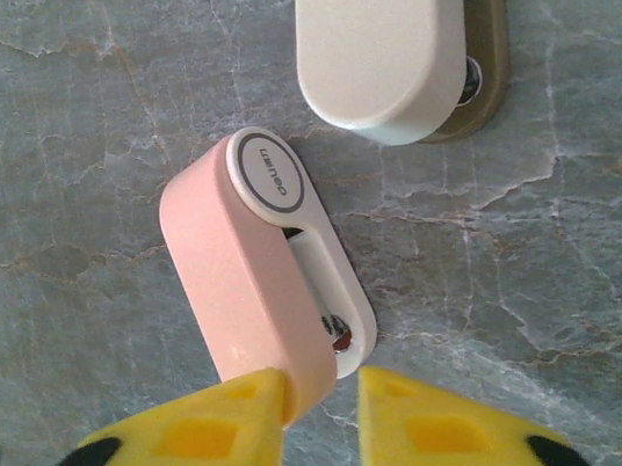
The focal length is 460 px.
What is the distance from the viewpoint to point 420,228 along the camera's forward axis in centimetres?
10.6

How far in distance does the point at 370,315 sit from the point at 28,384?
21.9 centimetres

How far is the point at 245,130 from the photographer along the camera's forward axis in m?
0.11

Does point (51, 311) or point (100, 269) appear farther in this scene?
point (51, 311)

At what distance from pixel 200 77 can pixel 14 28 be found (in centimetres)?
10.5

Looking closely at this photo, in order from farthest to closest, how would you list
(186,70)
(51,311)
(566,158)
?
(51,311) → (186,70) → (566,158)

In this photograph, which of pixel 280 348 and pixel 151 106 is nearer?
pixel 280 348

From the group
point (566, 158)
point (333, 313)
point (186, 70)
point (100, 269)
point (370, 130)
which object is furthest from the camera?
point (100, 269)

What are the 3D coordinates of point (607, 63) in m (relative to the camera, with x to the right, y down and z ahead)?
(0.054, -0.031, 0.079)

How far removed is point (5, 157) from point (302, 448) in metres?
0.18

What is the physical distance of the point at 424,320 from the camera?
11.0 cm

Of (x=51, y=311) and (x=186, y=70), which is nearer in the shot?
(x=186, y=70)

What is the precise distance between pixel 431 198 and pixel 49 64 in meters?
0.16

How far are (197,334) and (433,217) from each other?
95mm

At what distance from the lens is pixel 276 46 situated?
11.6 centimetres

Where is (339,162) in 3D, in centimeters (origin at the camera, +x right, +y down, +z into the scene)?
(0.7, -1.8, 11.3)

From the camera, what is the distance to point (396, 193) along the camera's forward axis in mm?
107

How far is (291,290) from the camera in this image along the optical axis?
99mm

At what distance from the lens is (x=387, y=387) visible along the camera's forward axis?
0.263ft

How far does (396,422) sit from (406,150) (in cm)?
5.9

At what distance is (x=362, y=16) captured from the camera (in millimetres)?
61

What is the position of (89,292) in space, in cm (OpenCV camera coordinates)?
(-9.2, 2.5, 19.1)

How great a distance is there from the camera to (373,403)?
0.07m
